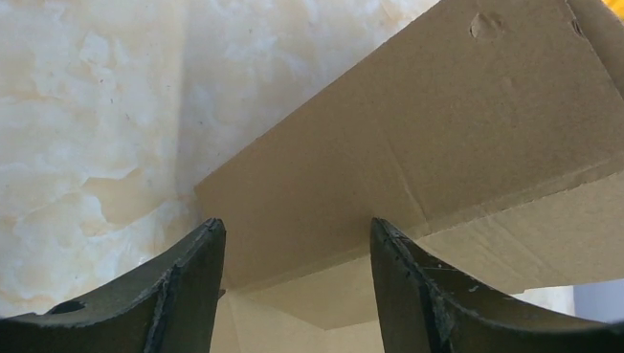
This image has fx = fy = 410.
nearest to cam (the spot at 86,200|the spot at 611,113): the spot at 611,113
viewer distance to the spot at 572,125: 11.6 cm
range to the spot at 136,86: 22.6 cm
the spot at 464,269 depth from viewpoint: 16.6 cm
